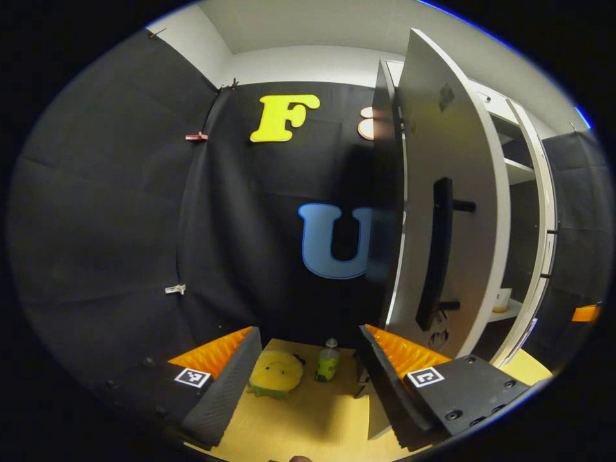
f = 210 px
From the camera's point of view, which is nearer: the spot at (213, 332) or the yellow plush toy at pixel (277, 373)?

The yellow plush toy at pixel (277, 373).

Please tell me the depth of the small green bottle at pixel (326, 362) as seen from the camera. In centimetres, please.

Approximately 48.4 cm.

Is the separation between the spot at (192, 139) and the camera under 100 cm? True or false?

True.

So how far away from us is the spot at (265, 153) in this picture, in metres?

Approximately 0.767 m.

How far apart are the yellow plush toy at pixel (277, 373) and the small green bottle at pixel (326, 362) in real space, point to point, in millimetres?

Approximately 150 mm.

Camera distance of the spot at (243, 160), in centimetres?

Approximately 77.4 cm.

